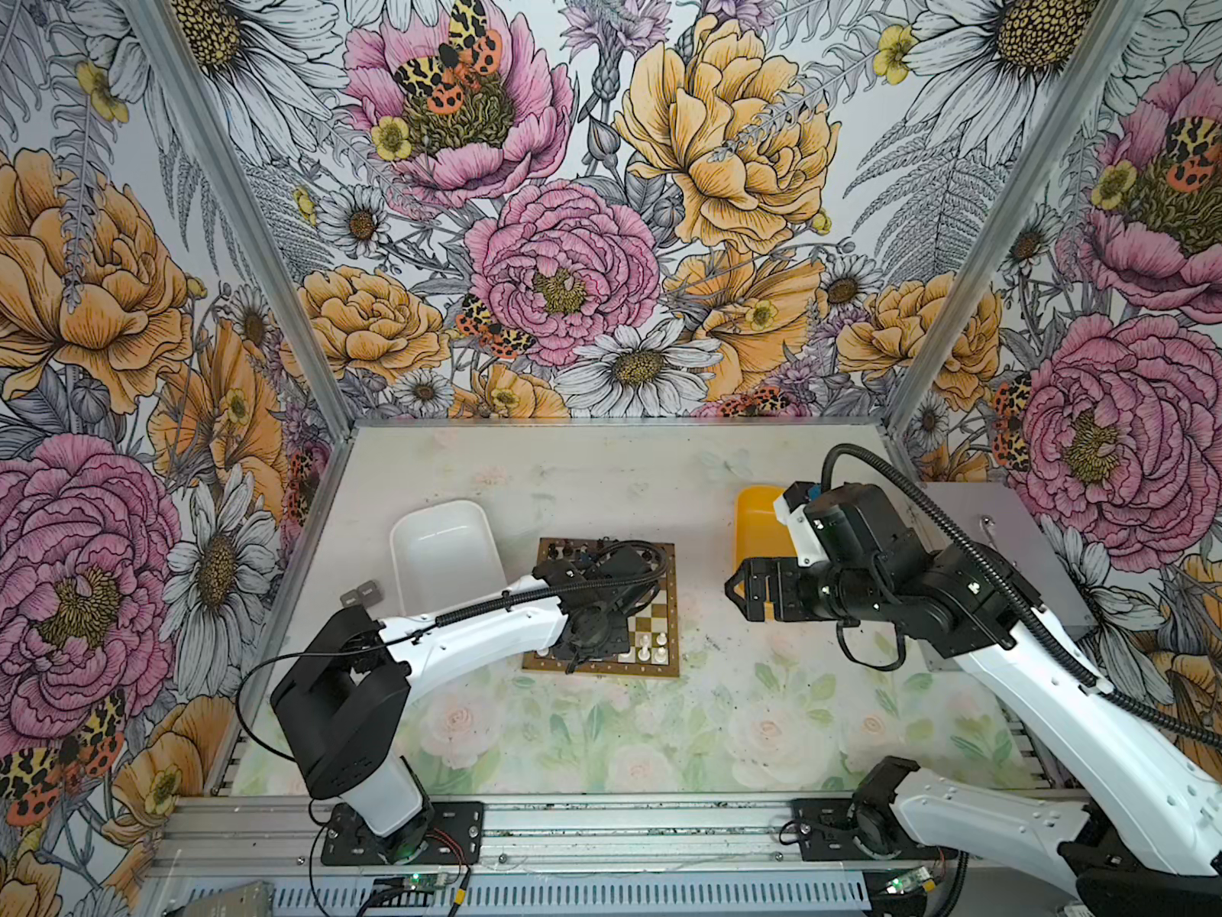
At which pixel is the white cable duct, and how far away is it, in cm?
(809, 897), 71.3 cm
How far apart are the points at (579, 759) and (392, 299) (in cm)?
84.0
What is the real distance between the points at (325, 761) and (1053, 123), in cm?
117.4
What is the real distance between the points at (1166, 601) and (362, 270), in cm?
125.1
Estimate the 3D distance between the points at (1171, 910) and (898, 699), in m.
0.479
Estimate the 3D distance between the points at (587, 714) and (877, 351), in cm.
88.9
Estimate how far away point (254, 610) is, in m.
0.964
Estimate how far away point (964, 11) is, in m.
0.757
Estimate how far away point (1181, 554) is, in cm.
67.7
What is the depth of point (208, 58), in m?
0.782
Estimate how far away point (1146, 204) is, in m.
0.719
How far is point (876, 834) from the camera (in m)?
0.663
